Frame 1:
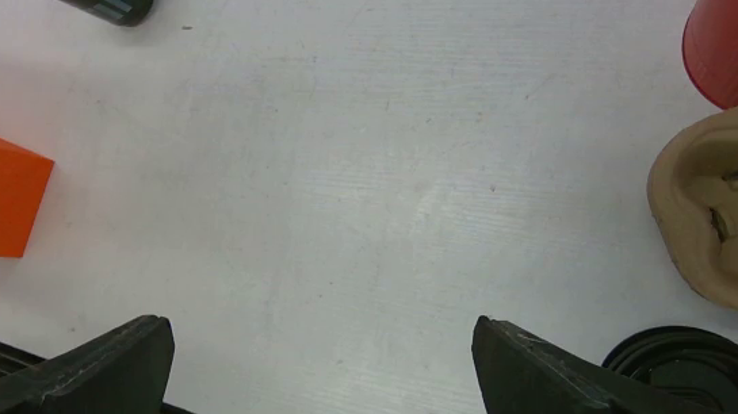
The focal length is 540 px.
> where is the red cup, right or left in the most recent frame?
right
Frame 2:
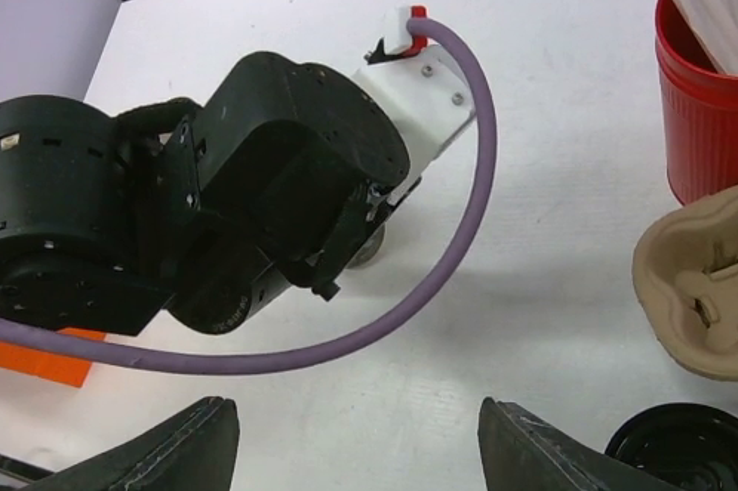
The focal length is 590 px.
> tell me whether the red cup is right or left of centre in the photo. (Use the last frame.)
right
